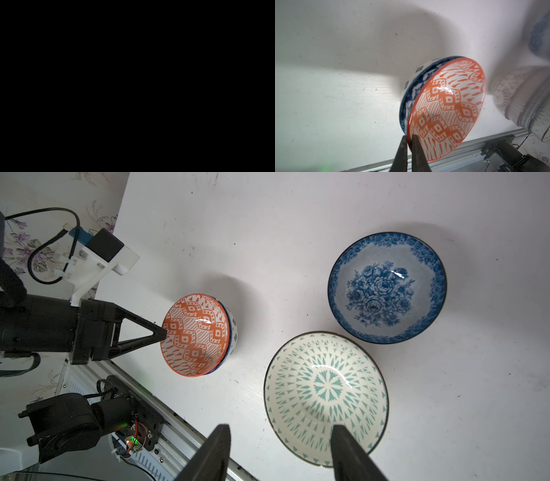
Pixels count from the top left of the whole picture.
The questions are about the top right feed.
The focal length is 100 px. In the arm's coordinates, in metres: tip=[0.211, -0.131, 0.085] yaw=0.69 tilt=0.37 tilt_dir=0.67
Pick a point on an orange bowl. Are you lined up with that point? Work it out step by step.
Orange bowl: at (446, 107)
Where the gripper would land: (394, 97)
Offset right in the image ≈ 0.072 m
Offset up in the image ≈ -0.012 m
Image right, in the arm's axes = (cos(yaw), sin(yaw)) = (cos(0.69), sin(0.69)) = (0.771, 0.637)
Image up, in the arm's axes = (-sin(yaw), cos(yaw)) = (-0.637, 0.771)
Move = offset right · image right + offset up · image up = 0.072 · (0.771, 0.637) + (-0.012) · (-0.637, 0.771) = (0.063, 0.037) m
Goal = tip + move = (0.211, -0.131) + (0.063, 0.037) = (0.274, -0.094) m
Length of the move = √(0.063² + 0.037²) = 0.073 m
Lined up (within 0.02 m)? 0.073 ≥ 0.02, so no
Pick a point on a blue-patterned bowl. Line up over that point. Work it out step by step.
Blue-patterned bowl: at (413, 89)
Where the gripper would land: (394, 97)
Offset right in the image ≈ 0.006 m
Offset up in the image ≈ 0.047 m
Image right, in the arm's axes = (cos(yaw), sin(yaw)) = (cos(0.69), sin(0.69)) = (0.771, 0.637)
Image up, in the arm's axes = (-sin(yaw), cos(yaw)) = (-0.637, 0.771)
Move = offset right · image right + offset up · image up = 0.006 · (0.771, 0.637) + 0.047 · (-0.637, 0.771) = (-0.025, 0.040) m
Goal = tip + move = (0.211, -0.131) + (-0.025, 0.040) = (0.186, -0.091) m
Length of the move = √((-0.025)² + 0.040²) = 0.047 m
Lined up to begin with (within 0.02 m)? 0.047 ≥ 0.02, so no
